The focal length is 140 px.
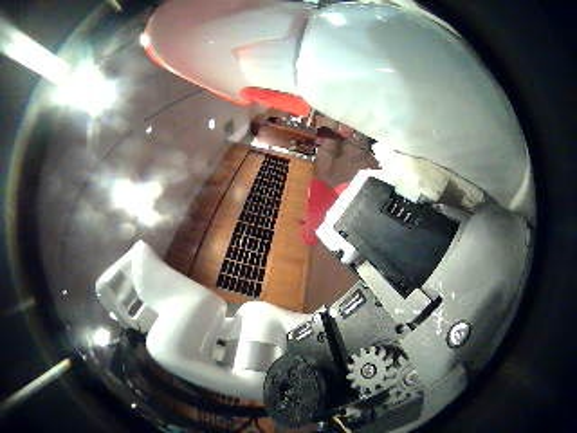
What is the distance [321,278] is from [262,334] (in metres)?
2.123

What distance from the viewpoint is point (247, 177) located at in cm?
377.5

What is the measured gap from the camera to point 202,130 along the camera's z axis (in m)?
2.512

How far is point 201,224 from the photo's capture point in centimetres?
276.4

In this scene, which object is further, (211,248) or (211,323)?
(211,248)

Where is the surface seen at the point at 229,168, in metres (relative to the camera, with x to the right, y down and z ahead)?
(-1.673, -1.307, 3.779)

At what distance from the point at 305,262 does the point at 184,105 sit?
395.2 centimetres

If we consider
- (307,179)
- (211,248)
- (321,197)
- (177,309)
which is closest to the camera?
(177,309)

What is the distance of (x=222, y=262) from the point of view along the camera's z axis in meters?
2.506

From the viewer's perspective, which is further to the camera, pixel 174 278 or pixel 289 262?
pixel 289 262

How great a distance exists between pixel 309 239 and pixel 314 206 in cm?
23.4

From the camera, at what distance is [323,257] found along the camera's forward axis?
86.63 inches

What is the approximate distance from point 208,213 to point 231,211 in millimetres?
552

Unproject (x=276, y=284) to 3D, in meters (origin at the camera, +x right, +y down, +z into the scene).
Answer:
(-0.198, 1.377, 2.503)

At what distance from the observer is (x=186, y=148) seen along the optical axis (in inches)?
89.11

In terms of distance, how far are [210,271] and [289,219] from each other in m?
2.088

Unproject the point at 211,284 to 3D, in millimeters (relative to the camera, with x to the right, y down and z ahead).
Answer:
(-1427, 1349, 2249)

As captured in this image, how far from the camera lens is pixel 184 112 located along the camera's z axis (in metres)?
1.791

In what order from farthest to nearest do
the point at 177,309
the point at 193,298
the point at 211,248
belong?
1. the point at 211,248
2. the point at 193,298
3. the point at 177,309

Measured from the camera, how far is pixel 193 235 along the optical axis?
2.600 m

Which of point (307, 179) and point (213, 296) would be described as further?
point (307, 179)

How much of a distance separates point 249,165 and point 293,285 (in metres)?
3.513

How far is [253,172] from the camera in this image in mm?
3923
